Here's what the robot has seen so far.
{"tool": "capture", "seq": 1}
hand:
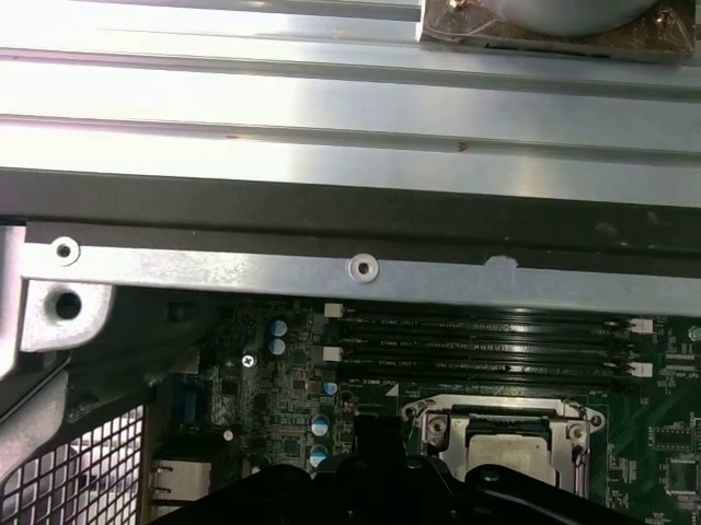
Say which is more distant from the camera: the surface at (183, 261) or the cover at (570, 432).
the cover at (570, 432)
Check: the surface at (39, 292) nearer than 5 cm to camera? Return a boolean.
false
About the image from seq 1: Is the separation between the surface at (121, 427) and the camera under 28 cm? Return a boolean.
true
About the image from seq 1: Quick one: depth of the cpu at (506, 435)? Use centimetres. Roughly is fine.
21 cm
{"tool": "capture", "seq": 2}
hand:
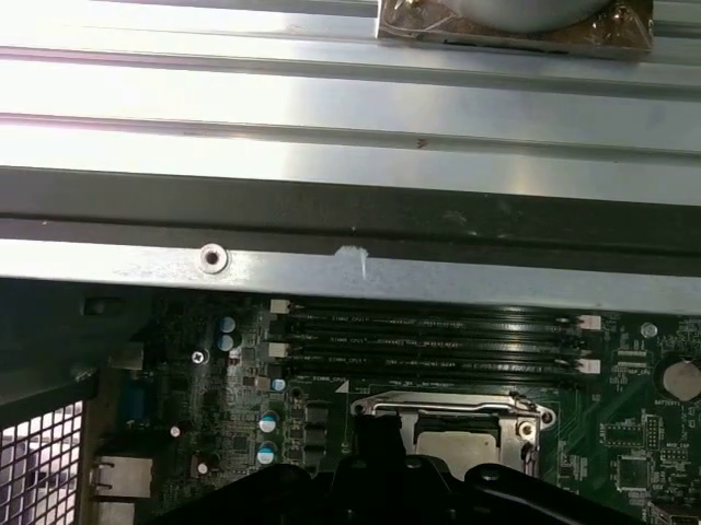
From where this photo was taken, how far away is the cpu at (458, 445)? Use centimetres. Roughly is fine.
21 cm
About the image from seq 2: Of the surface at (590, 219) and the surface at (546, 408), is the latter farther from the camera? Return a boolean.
true
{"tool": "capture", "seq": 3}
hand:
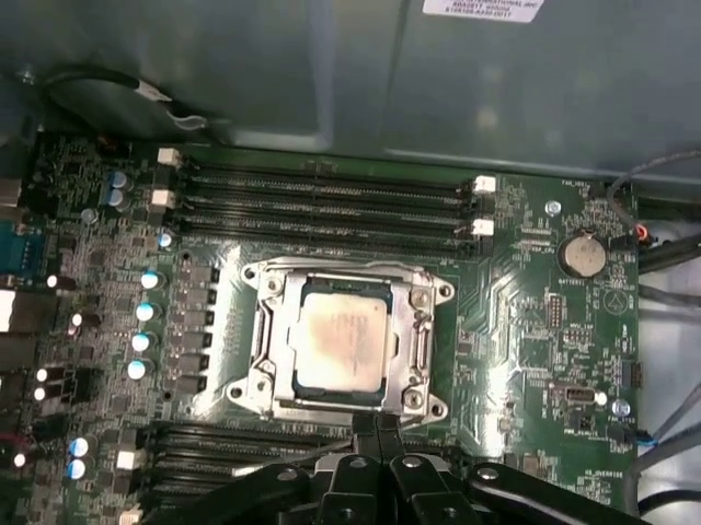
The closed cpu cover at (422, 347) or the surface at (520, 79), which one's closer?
the surface at (520, 79)
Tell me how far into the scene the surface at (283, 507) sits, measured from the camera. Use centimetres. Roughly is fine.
10 cm
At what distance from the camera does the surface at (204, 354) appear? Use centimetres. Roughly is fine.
20 cm
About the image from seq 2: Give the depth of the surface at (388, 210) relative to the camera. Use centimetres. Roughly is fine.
7 cm
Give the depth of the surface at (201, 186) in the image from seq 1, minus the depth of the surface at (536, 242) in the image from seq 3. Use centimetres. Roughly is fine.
-14 cm
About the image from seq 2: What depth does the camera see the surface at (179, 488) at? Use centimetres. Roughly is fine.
21 cm
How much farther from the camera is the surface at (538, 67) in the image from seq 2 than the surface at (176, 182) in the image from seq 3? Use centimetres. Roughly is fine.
5 cm
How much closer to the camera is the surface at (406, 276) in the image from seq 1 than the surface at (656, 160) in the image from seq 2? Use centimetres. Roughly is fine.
18 cm
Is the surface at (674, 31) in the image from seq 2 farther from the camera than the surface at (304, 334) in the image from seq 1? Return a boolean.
true
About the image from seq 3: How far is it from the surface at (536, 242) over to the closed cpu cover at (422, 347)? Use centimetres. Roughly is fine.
8 cm
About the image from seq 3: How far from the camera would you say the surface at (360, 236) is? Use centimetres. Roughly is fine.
21 cm
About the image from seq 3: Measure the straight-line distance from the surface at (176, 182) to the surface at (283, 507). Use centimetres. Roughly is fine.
15 cm
